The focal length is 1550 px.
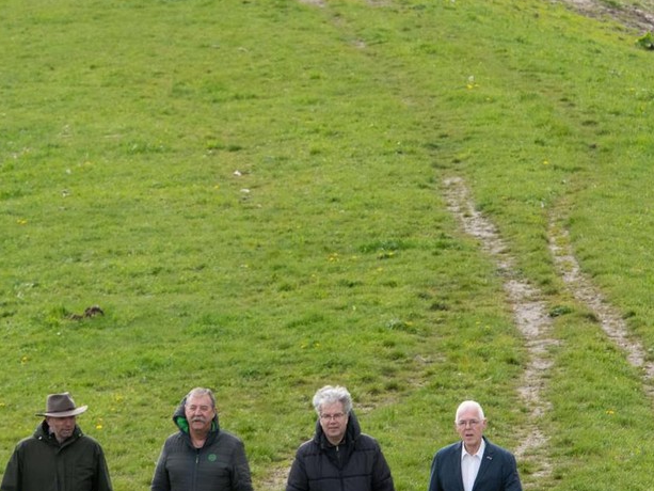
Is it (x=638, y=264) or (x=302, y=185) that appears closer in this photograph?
(x=638, y=264)

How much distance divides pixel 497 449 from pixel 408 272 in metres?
13.9

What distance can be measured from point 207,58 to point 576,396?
23182mm

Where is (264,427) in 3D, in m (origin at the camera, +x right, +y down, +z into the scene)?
(-0.92, 2.66, 22.70)

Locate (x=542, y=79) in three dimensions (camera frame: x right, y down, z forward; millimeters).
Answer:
(5727, -4412, 41168)

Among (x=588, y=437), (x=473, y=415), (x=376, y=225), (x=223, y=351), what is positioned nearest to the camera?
(x=473, y=415)

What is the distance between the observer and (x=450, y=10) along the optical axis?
47.5 m

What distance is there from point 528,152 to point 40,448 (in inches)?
858

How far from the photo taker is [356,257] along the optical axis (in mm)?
29853

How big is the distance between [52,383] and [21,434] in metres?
2.12

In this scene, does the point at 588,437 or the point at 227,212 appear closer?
the point at 588,437

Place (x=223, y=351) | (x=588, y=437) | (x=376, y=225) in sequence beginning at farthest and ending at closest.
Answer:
(x=376, y=225)
(x=223, y=351)
(x=588, y=437)

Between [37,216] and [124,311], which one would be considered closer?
[124,311]

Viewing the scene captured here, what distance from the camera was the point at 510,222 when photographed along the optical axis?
31.1m

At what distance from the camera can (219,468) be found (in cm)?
1535

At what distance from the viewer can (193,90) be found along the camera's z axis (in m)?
41.4

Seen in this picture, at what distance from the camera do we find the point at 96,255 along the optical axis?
3082cm

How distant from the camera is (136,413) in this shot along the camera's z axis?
2352 cm

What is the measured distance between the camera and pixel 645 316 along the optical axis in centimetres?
2638

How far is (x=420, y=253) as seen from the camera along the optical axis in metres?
29.8

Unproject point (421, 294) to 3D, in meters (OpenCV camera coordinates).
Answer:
(1.70, 0.87, 27.75)

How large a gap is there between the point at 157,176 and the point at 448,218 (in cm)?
723

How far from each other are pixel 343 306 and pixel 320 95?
13837 mm
